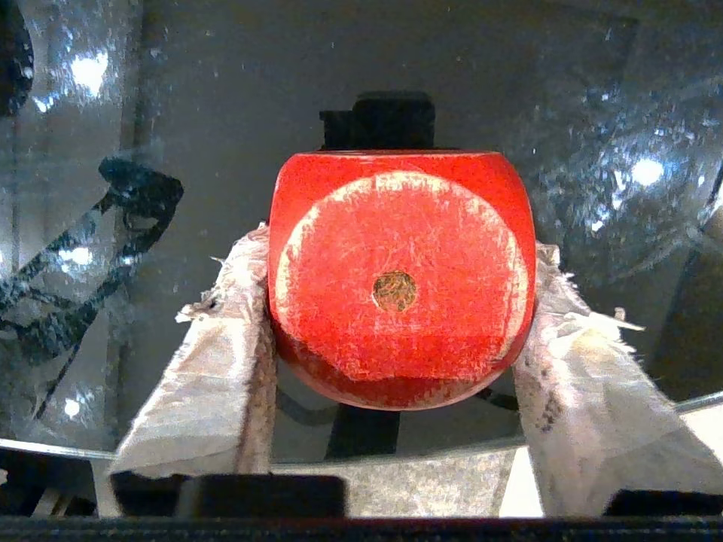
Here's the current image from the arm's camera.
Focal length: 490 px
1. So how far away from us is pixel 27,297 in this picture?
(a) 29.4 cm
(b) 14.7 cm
(b)
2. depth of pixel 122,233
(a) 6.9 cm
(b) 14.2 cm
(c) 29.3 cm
(b)
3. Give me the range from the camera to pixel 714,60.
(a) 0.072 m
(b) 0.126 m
(b)
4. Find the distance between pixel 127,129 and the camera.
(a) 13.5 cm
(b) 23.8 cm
(a)
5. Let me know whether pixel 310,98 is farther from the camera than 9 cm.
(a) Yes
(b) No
(a)
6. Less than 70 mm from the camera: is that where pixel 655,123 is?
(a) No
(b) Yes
(a)
